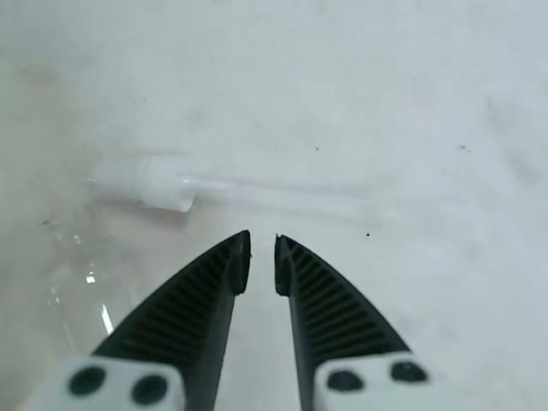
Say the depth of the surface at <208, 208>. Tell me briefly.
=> Roughly 18.4 cm.
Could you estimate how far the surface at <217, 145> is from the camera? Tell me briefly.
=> Estimated at 18.2 cm.
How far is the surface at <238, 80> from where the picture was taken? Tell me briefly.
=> About 18.1 cm.
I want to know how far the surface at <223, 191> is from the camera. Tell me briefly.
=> 18.4 cm, roughly.
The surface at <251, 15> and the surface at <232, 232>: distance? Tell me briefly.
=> Straight line: 10.2 cm.
